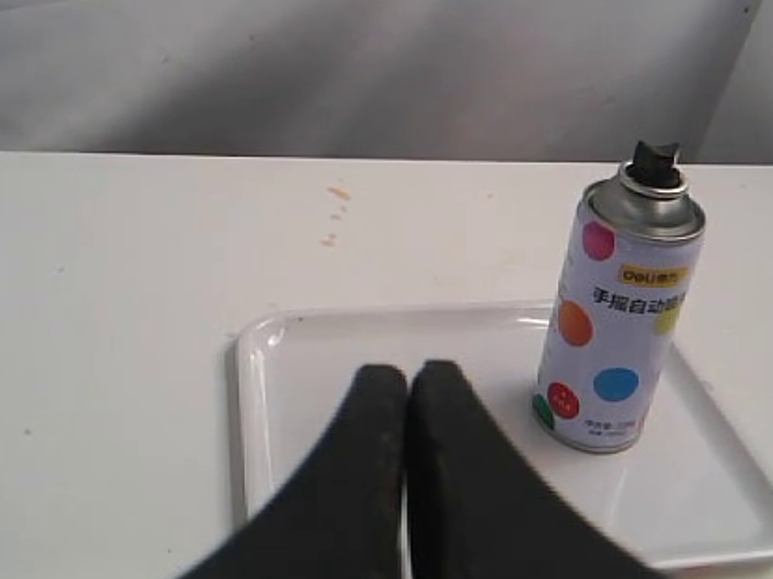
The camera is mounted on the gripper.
Query: Grasp planning: width of the spray can? No need to be exact.
Result: about 59mm
Query: Measure how far the white rimmed tray at (688, 499) and the spray can at (637, 225) are from each other. No need to be exact.
Result: about 148mm
